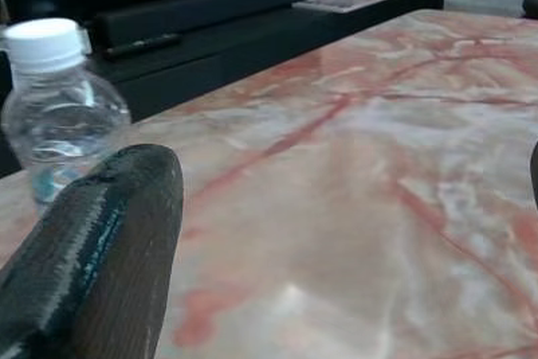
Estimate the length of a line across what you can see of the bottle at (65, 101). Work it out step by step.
True size ~ 4.7 cm
Edges: (3, 129), (108, 82)
Size in pixels = sqrt((108 - 3)**2 + (129 - 82)**2) = 115 px
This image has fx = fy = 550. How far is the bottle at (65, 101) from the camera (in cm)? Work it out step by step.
Distance from the camera = focal length * true size / size in pixels = 550 * 4.7 / 115 = 22.5 cm
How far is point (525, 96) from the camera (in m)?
0.485
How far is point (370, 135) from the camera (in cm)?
42.8
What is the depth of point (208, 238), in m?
0.318
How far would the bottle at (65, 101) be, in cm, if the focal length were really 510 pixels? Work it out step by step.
Distance from the camera = focal length * true size / size in pixels = 510 * 4.7 / 115 = 20.8 cm
